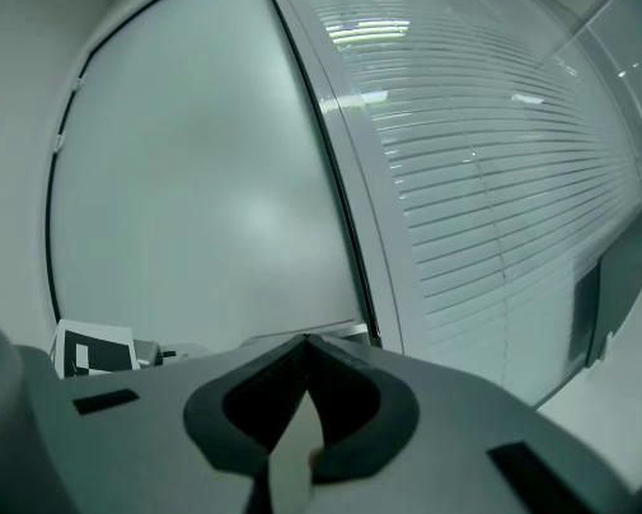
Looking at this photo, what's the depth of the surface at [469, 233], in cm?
22.2

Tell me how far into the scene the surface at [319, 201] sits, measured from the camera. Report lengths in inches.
9.3

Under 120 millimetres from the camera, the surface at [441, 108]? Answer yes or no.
No.

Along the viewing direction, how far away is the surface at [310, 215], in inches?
9.4

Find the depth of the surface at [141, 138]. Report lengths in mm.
241

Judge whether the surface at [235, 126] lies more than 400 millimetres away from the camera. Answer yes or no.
No.

